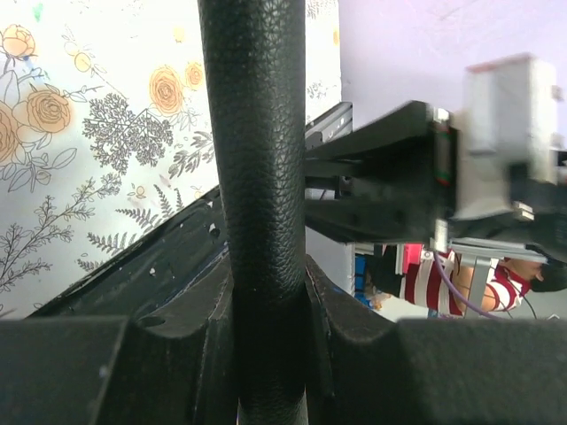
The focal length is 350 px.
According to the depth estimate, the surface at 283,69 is 7 centimeters from the camera.
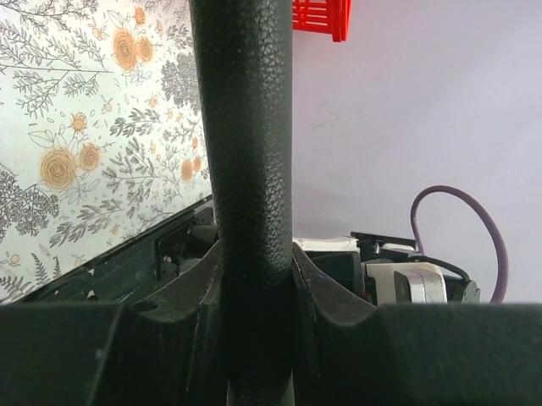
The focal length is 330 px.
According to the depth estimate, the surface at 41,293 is 32 centimeters from the camera.
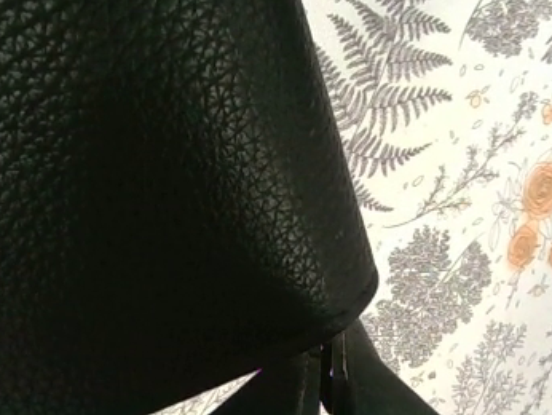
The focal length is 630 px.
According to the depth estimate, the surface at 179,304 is 10 centimeters from the camera.
